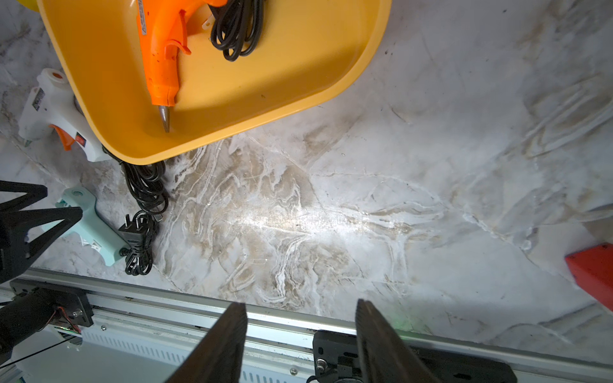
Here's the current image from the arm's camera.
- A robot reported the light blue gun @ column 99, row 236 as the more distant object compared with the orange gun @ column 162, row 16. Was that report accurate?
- yes
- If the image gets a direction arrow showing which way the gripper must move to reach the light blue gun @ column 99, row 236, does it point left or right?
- left
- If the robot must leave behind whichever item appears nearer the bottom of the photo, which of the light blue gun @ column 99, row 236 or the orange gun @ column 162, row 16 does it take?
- the orange gun
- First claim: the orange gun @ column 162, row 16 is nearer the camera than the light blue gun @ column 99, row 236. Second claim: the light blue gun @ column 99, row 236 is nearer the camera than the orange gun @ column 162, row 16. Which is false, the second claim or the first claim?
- the second claim
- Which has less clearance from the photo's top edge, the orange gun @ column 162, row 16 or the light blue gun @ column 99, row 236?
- the orange gun
